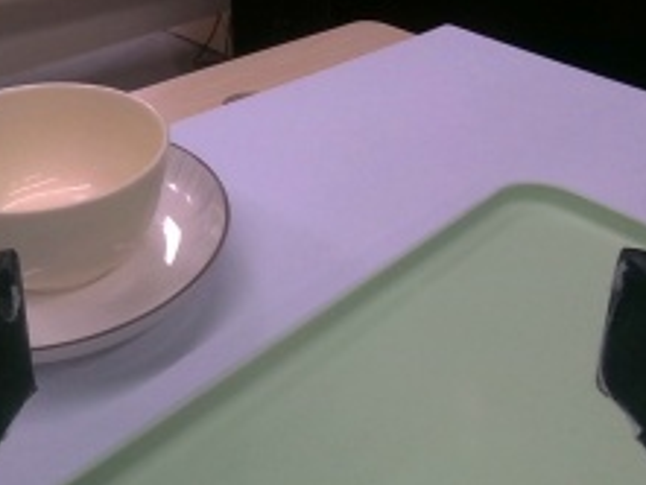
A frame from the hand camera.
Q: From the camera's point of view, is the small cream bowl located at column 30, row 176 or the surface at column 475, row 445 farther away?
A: The small cream bowl located at column 30, row 176.
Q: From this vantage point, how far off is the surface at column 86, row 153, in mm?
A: It's roughly 335 mm from the lens.
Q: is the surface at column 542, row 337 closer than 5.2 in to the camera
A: No.
